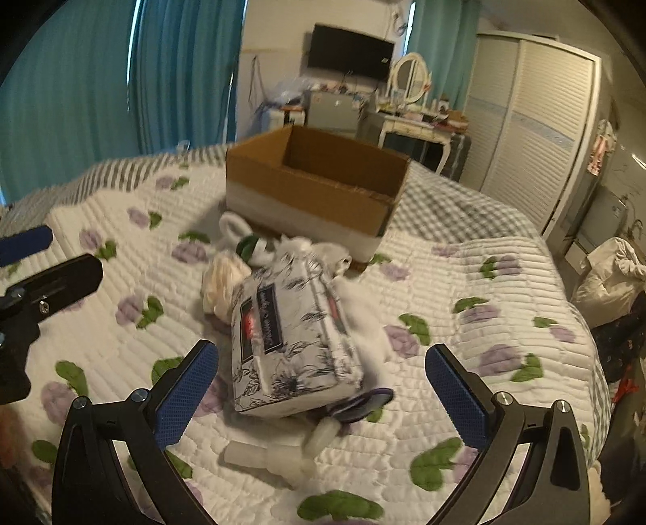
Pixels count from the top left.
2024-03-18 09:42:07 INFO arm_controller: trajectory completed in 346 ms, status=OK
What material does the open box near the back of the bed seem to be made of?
It seems to be made of cardboard.
distance camera pixel (x=517, y=348)
181 millimeters
the depth at the floral tissue pack at pixel (x=293, y=343)?
144 millimeters
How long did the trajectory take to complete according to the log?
The trajectory took 346 ms to complete.
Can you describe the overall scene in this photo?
A robot gripper reaches over a bed covered with a white quilt patterned with purple flowers and green leaves, where a printed pack and an open box sit among some pale items. Behind the bed are teal curtains, a wall-mounted screen, a small vanity with a mirror and a white louvered wardrobe.
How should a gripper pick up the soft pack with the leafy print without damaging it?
Grip it gently around its sides with light, even pressure so the soft wrapping isn't crushed or torn.
Distance from camera: which is greater, pixel (x=293, y=360) or pixel (x=336, y=268)?
pixel (x=336, y=268)
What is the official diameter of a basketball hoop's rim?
A standard basketball rim is 18 inches, or about 46 centimetres, in diameter.
How far is pixel (x=228, y=211) from where the picture was taken?
357 millimeters
